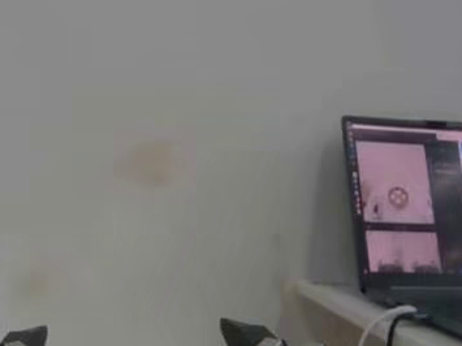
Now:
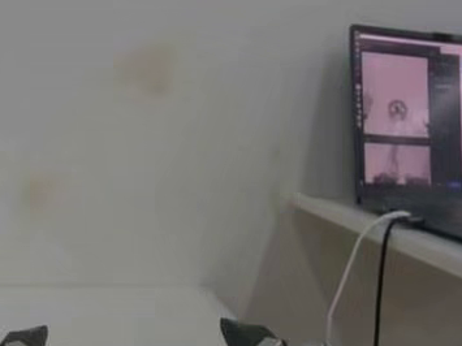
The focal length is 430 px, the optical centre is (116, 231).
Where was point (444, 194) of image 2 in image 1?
[456, 282]
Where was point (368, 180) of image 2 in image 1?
[373, 268]
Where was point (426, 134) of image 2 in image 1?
[430, 220]
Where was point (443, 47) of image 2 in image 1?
[439, 134]
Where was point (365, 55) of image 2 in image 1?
[359, 144]
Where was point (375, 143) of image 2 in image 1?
[377, 231]
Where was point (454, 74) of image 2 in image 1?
[454, 160]
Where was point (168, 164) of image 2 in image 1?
[168, 253]
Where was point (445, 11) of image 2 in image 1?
[438, 99]
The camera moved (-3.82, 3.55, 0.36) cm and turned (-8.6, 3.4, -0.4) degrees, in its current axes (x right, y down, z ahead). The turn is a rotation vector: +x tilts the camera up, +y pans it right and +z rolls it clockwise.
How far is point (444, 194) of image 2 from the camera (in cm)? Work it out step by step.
Match in image 1: (456, 282)
Lens distortion: too large to triangulate
Depth: about 60.4 cm
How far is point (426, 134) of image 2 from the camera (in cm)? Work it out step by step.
Match in image 1: (430, 220)
Lens distortion: too large to triangulate
Depth: about 60.5 cm
